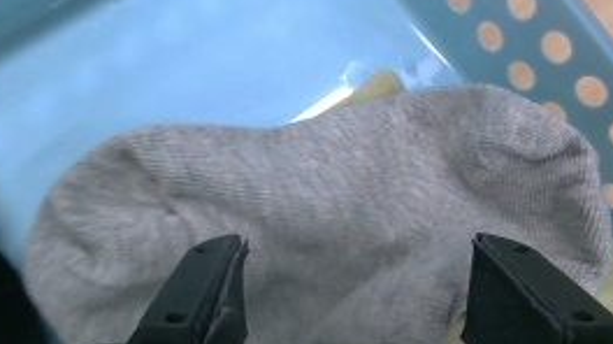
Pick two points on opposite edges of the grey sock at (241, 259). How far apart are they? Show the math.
Physical size: about 13.9 cm
Edges: (29, 288), (607, 211)
Size in pixels = sqrt((607 - 29)^2 + (288 - 211)^2) = 583 px
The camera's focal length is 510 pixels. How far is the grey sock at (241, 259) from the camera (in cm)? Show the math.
Distance from the camera = focal length * physical size / size in pixels = 510 * 13.9 / 583 = 12.2 cm
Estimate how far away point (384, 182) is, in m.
0.14
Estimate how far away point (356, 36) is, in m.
0.16
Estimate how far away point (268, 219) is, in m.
0.12
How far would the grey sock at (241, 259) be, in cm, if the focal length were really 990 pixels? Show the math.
Distance from the camera = focal length * physical size / size in pixels = 990 * 13.9 / 583 = 23.6 cm
